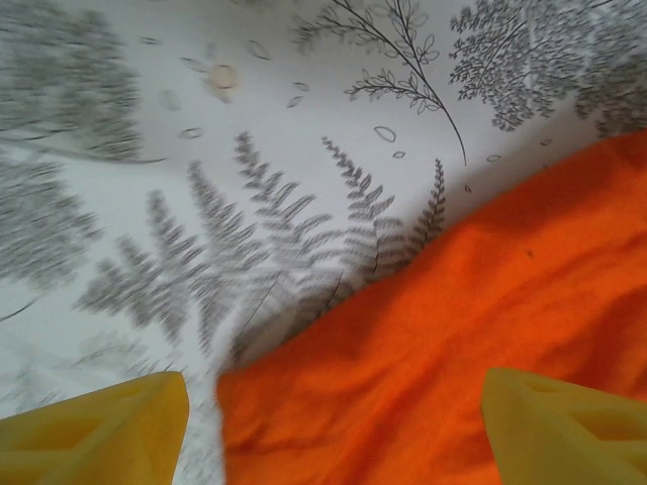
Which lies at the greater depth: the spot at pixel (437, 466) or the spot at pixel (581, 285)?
the spot at pixel (437, 466)
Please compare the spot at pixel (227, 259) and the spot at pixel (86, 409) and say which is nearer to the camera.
the spot at pixel (86, 409)
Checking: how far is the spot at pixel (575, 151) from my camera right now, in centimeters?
approx. 15.3 cm
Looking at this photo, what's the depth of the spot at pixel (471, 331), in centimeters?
approx. 16.1 cm
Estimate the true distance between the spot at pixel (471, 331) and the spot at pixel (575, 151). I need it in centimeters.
approx. 8.3 cm
